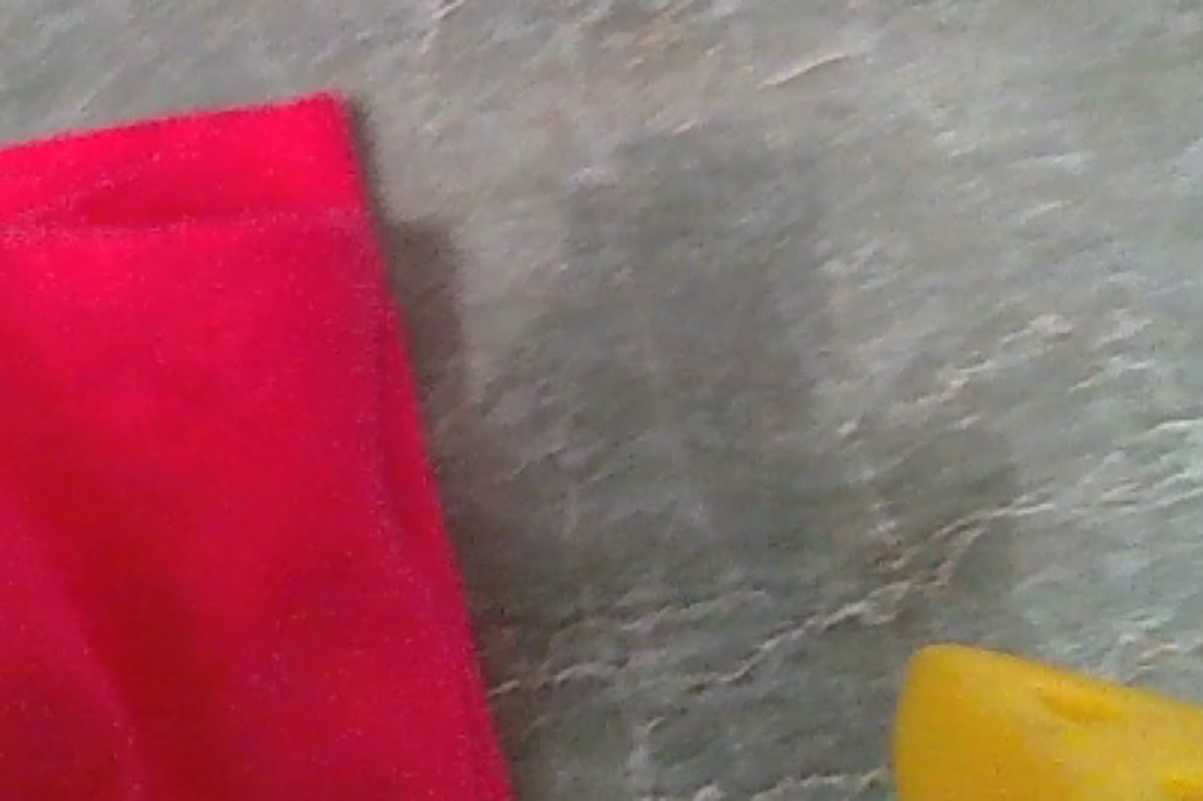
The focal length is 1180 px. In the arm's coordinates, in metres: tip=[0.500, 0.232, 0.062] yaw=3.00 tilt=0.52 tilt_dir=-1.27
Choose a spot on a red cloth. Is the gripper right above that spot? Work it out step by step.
Red cloth: at (52, 415)
Spot straight below the gripper: (514, 582)
Gap right in the image ≈ -0.036 m
Gap up in the image ≈ 0.022 m
Image right, in the arm's axes = (cos(yaw), sin(yaw)) = (cos(3.00), sin(3.00)) = (-0.990, 0.141)
Image up, in the arm's axes = (-sin(yaw), cos(yaw)) = (-0.141, -0.990)
Move = gap right × image right + gap up × image up = -0.036 × (-0.990, 0.141) + 0.022 × (-0.141, -0.990) = (0.033, -0.027) m
Goal = tip + move = (0.500, 0.232) + (0.033, -0.027) = (0.533, 0.205) m
Distance to move = √(0.033² + (-0.027)²) = 0.043 m
Lined up (within 0.02 m)? 0.043 ≥ 0.02, so no
